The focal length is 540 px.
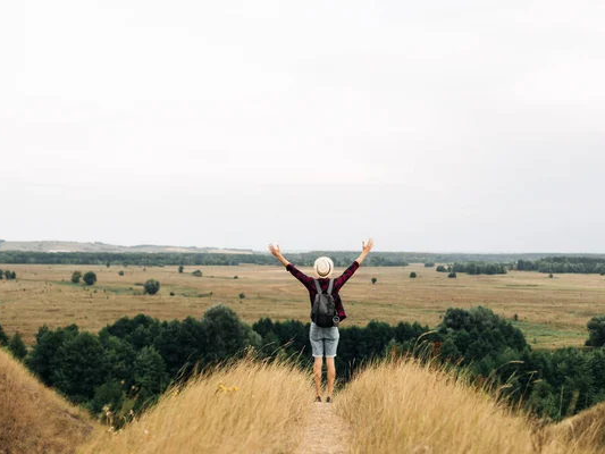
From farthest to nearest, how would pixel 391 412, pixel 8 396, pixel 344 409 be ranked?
1. pixel 8 396
2. pixel 344 409
3. pixel 391 412

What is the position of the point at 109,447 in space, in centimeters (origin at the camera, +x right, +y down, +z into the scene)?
(-315, 361, 881)

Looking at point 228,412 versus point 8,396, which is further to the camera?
point 8,396

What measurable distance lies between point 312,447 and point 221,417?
162cm

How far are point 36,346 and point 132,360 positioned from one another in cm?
1294

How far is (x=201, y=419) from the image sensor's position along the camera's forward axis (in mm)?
9041

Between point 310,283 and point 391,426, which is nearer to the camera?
point 391,426

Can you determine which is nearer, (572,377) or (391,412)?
(391,412)

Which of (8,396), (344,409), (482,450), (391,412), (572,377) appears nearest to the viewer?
(482,450)

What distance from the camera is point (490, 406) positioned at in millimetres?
10059

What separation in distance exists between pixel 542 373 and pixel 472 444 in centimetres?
6595

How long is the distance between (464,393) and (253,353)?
299 inches

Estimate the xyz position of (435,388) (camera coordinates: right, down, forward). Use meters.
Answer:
(2.72, 3.32, 10.96)

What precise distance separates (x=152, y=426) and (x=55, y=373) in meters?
66.1

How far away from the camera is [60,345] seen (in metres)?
71.5

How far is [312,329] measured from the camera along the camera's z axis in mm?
12668

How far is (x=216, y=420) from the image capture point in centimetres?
876

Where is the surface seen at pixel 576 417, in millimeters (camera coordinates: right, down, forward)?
(7688, 5354, 14976)

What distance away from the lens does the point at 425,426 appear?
799cm

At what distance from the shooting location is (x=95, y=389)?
194 ft

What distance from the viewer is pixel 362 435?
27.6ft

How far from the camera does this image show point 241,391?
35.9 feet

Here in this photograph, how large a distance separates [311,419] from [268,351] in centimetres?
6597
